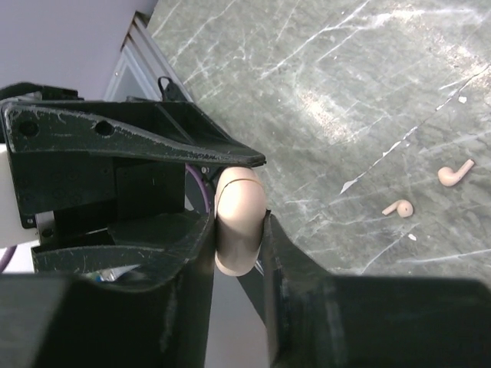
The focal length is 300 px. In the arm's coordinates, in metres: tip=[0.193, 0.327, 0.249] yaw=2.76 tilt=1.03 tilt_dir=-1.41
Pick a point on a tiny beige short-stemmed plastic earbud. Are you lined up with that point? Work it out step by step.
Tiny beige short-stemmed plastic earbud: pixel (399, 208)
Going straight down, the gripper lands at: (389, 190)
Gap right in the image ~ 0.014 m
Gap up in the image ~ -0.016 m
Image right, in the arm's axes = (cos(yaw), sin(yaw)) = (cos(2.76), sin(2.76)) = (-0.928, 0.372)
Image up, in the arm's axes = (-sin(yaw), cos(yaw)) = (-0.372, -0.928)
Move = gap right * image right + gap up * image up = 0.014 * (-0.928, 0.372) + (-0.016) * (-0.372, -0.928) = (-0.007, 0.020) m
Target = tip + move = (0.193, 0.327) + (-0.007, 0.020) = (0.186, 0.347) m
Distance to move = sqrt((-0.007)**2 + 0.020**2) = 0.021 m
Lined up (within 0.02 m)? 0.021 >= 0.02, so no
